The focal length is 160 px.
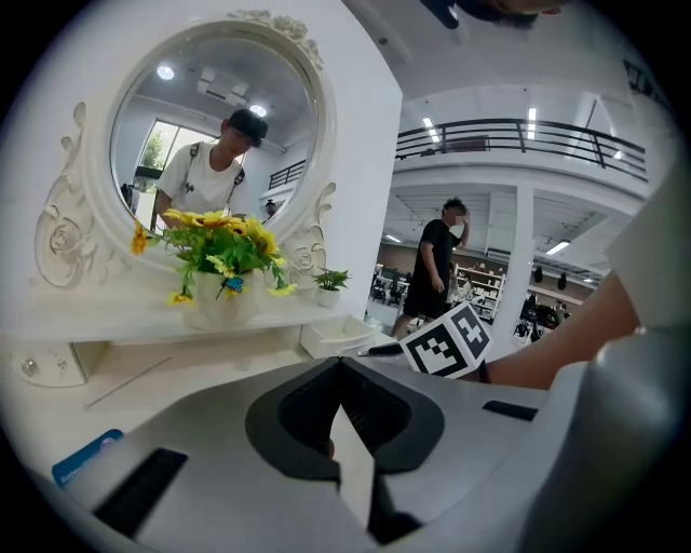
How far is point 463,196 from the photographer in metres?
2.37

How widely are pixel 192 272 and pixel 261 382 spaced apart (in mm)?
180

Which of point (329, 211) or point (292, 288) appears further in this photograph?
point (329, 211)

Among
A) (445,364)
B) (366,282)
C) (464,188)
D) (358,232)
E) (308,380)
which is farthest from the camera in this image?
(464,188)

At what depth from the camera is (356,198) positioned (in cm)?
52.8

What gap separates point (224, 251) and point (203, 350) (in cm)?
22.5

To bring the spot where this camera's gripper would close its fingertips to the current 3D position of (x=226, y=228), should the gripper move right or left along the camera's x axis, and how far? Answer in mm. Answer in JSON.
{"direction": "left", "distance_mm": 149}

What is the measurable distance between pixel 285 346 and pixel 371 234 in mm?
530

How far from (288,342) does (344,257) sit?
330 millimetres

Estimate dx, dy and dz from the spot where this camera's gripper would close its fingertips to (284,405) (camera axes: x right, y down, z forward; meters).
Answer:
(-0.033, 0.001, -0.054)

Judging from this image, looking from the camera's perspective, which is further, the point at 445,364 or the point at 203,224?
the point at 203,224

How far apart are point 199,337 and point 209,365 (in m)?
0.08

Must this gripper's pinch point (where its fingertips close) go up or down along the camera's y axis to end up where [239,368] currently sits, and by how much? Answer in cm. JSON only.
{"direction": "down", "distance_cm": 10.6}

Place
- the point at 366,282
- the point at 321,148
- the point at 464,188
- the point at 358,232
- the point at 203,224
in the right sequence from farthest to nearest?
the point at 464,188
the point at 366,282
the point at 358,232
the point at 321,148
the point at 203,224

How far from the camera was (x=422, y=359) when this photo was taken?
0.514 ft

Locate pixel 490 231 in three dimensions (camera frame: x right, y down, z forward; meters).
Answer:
(3.766, -1.160, 3.266)

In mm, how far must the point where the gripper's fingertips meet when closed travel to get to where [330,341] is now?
150

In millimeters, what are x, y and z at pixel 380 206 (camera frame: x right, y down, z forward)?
(161, -309, 677)

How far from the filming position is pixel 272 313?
0.29 metres

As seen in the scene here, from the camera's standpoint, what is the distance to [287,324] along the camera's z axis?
274 millimetres

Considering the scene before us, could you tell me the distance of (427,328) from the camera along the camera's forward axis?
158 mm

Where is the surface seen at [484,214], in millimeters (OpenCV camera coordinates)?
(3004, -1340, 2726)

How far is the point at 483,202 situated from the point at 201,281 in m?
3.75

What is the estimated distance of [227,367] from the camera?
22.2cm

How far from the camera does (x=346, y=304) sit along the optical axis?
2.051 ft

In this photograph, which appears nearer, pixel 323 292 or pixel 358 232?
pixel 323 292

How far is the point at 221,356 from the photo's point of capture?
0.24m
